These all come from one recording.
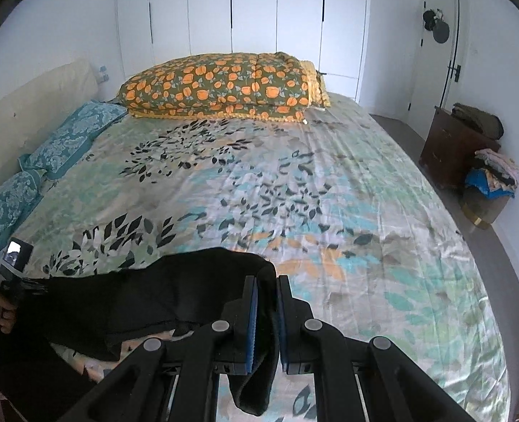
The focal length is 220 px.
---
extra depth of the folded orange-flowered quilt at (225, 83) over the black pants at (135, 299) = 18.3 in
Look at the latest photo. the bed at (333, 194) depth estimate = 20.1 in
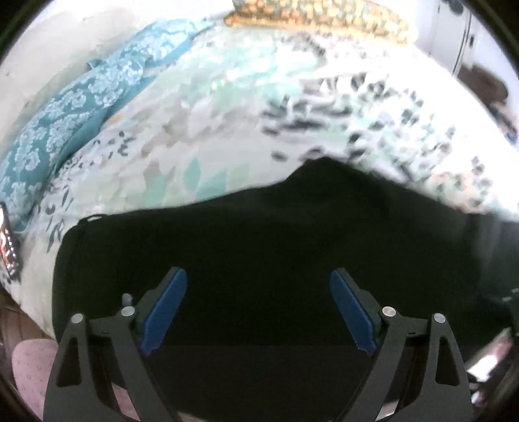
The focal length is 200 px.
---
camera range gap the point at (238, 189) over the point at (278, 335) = 3.6 in
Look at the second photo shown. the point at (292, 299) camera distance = 5.8 in
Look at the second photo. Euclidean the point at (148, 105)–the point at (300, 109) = 13.2 in
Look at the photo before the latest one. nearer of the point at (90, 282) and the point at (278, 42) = the point at (90, 282)
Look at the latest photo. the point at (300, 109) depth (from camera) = 12.1 in
